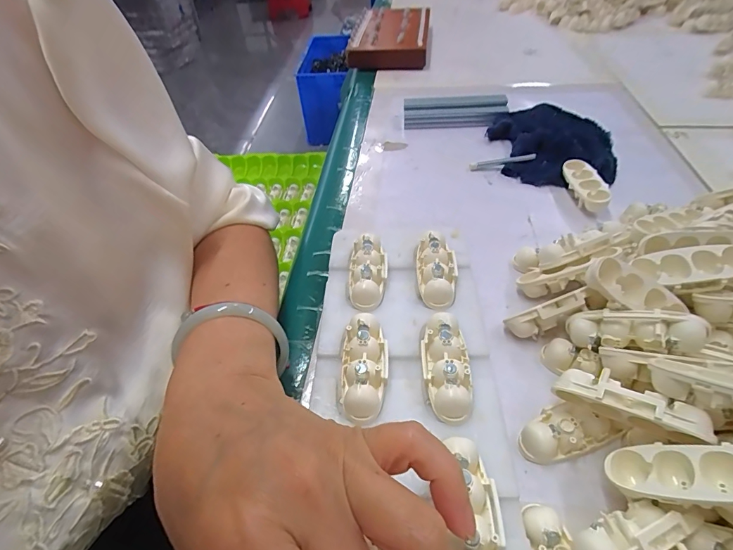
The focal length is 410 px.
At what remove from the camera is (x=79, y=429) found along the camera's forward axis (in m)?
0.205

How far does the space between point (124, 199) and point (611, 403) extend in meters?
0.273

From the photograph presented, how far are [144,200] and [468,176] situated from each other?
284 millimetres

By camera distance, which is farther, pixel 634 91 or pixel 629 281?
pixel 634 91

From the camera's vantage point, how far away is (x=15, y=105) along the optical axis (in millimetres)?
183

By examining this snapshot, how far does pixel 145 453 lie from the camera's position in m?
0.224

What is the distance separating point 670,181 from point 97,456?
48.2 centimetres

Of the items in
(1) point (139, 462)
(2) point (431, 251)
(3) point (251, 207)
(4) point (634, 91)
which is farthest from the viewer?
(4) point (634, 91)

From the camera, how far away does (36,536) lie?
181mm

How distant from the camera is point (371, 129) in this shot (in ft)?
1.565

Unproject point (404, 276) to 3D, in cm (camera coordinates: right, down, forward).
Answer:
(2.6, 0.1, 28.1)

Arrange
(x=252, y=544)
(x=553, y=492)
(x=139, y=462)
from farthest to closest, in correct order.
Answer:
(x=139, y=462), (x=553, y=492), (x=252, y=544)

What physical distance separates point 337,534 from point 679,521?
5.60 inches

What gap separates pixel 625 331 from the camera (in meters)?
0.221

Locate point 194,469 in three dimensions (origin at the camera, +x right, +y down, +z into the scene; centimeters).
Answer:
(-5.6, 6.3, 13.2)

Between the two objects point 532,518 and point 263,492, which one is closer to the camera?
point 263,492

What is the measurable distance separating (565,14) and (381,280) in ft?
2.361

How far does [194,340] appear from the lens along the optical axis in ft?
0.650

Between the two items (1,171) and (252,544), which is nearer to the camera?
(252,544)

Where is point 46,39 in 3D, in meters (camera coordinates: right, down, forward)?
(-0.145, -0.107, 0.184)

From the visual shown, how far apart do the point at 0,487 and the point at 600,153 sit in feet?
1.555

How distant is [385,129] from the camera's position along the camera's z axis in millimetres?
477

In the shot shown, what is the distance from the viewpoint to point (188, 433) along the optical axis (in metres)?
0.146
